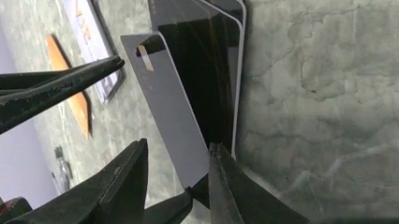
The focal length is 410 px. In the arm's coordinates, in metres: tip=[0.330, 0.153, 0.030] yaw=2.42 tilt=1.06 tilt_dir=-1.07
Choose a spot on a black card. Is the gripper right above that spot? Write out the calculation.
Black card: pixel (171, 110)
Where the gripper would land: (211, 137)
Offset right in the picture ≈ -0.028 m
Offset up in the picture ≈ -0.003 m
Picture right, in the arm's axes = (cos(yaw), sin(yaw)) = (cos(2.42), sin(2.42)) = (-0.751, 0.661)
Picture up, in the arm's axes = (-sin(yaw), cos(yaw)) = (-0.661, -0.751)
Move = offset right × picture right + offset up × picture up = -0.028 × (-0.751, 0.661) + (-0.003) × (-0.661, -0.751) = (0.023, -0.016) m
New position = tip + move = (0.330, 0.153) + (0.023, -0.016) = (0.353, 0.137) m
Length of the move = √(0.023² + (-0.016)²) = 0.028 m
Lined up (within 0.02 m)? 0.028 ≥ 0.02, so no
